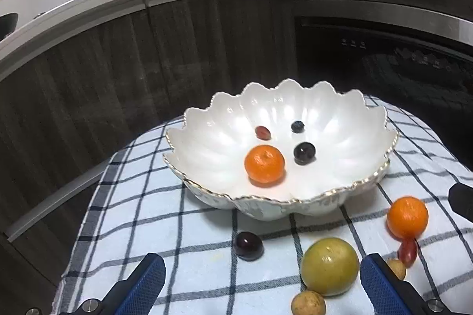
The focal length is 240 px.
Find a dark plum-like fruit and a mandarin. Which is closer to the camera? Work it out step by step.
Dark plum-like fruit: pixel (249, 244), depth ≈ 21.3 cm
Mandarin: pixel (265, 164), depth ≈ 26.9 cm
Compare the depths: 21.3 < 26.9
Closer: dark plum-like fruit
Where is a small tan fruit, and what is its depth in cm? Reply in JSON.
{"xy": [308, 306], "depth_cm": 15.9}
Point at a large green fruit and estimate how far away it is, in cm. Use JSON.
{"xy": [329, 266], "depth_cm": 16.4}
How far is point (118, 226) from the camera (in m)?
0.260
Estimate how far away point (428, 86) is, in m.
0.398
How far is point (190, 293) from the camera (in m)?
0.196
